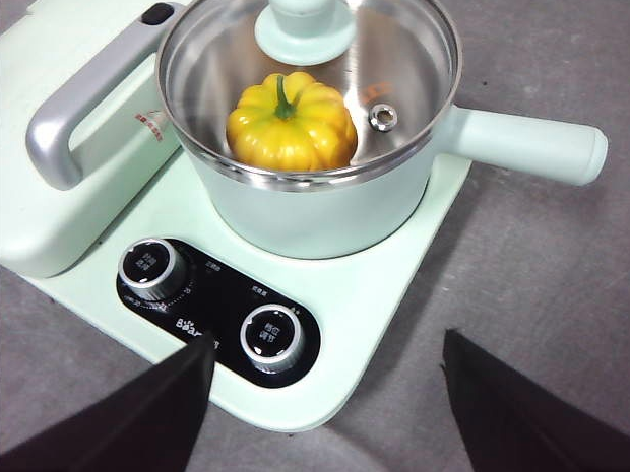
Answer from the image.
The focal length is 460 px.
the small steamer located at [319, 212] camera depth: 231 millimetres
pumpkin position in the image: [291, 121]
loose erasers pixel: Can't see any loose erasers
